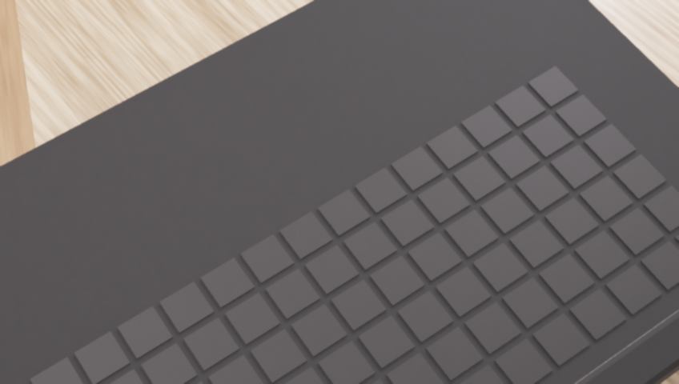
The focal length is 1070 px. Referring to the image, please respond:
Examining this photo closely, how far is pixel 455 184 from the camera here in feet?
1.49

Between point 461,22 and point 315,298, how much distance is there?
156 millimetres

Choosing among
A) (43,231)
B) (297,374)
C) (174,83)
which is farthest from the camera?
(174,83)

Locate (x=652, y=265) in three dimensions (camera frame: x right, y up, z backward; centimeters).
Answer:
(12.7, -3.0, -43.4)

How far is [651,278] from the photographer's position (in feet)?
1.42

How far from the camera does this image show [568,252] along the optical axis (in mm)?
438

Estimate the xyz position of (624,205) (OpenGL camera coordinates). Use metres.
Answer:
(0.119, -0.006, -0.448)

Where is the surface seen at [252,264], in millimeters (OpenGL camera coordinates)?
(-35, -29, -434)

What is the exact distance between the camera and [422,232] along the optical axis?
0.44m

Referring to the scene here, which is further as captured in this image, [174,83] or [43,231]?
[174,83]

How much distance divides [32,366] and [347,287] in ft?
0.42

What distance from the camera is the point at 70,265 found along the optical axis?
0.43 meters

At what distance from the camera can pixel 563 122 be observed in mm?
470

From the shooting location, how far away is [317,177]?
1.496 ft

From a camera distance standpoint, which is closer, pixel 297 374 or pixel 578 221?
pixel 297 374

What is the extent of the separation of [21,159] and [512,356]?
0.22 metres

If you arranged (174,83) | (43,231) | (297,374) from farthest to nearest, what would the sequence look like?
(174,83), (43,231), (297,374)

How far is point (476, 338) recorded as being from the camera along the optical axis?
1.373ft

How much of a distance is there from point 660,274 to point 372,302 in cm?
11.7

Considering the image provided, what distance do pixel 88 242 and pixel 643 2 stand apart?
0.945 ft

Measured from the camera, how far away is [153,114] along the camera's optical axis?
18.59 inches
